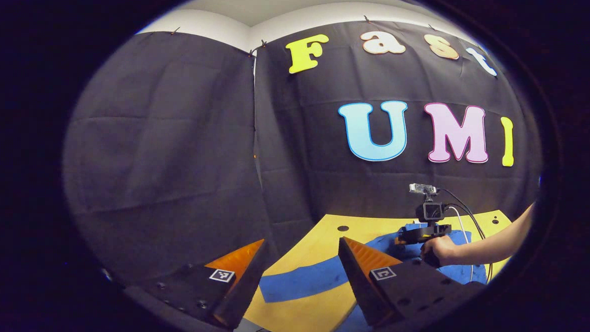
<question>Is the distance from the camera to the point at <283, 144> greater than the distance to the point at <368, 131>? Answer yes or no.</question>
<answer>Yes</answer>
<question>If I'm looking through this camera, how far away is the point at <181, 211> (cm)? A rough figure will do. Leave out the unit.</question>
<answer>53</answer>
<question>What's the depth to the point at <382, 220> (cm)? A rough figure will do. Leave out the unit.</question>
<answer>67</answer>
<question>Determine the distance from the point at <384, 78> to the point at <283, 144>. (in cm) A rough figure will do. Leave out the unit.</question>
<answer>69</answer>
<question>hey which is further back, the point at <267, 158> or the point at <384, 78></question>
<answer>point at <267, 158></answer>
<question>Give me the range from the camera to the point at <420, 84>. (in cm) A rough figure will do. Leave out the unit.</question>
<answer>47</answer>
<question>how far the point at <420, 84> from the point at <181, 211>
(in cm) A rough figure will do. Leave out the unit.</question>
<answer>124</answer>
